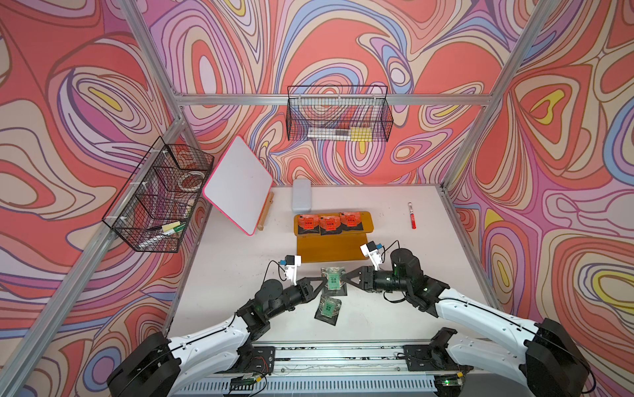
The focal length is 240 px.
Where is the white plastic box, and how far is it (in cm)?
(301, 191), 118.3 cm
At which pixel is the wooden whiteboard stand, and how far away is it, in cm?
(264, 215), 105.0 cm
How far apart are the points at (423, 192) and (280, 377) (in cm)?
99.8
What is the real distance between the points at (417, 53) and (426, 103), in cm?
19.5
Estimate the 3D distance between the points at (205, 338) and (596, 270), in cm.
92.5
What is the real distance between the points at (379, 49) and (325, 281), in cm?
78.3
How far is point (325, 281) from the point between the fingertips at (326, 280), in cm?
0.7
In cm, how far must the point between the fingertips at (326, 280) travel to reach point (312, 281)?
5.1
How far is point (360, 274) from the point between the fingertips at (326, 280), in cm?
11.5
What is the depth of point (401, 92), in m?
0.919
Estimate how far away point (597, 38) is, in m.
0.579
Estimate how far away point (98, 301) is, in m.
0.613
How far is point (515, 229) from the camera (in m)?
0.817
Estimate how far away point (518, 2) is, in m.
0.714
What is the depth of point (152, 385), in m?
0.413
